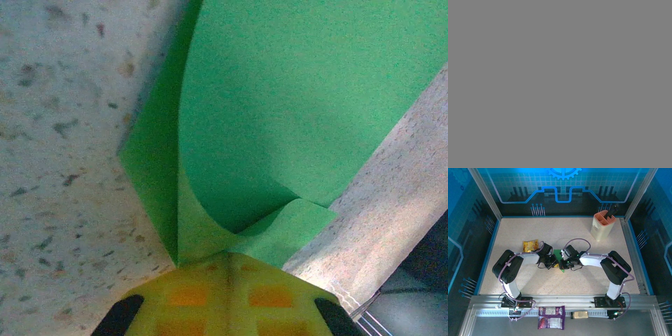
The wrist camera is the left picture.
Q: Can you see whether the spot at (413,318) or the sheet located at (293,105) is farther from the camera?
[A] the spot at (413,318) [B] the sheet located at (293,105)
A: [A]
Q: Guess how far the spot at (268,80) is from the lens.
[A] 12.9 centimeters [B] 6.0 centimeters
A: [B]
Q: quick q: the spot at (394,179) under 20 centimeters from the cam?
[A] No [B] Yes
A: [B]
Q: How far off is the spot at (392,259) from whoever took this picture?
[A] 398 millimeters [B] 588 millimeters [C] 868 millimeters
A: [A]
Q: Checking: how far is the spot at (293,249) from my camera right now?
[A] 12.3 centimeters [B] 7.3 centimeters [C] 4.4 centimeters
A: [A]
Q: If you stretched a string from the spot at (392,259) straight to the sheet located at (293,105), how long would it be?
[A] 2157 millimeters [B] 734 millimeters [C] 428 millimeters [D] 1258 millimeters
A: [C]
